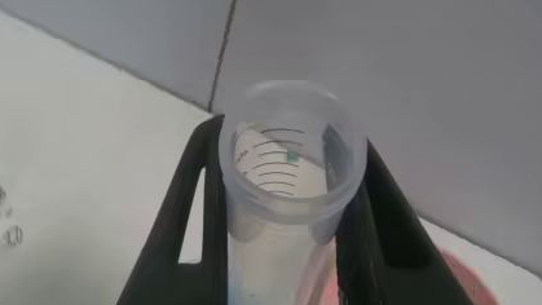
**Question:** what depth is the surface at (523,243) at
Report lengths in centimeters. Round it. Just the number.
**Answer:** 40

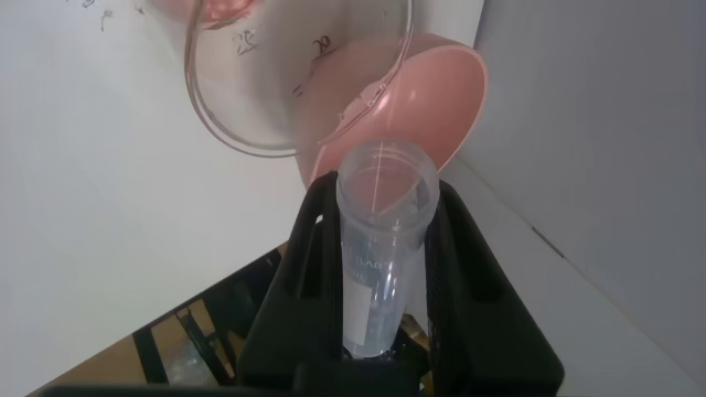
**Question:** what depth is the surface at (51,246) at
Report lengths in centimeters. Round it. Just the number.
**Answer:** 23

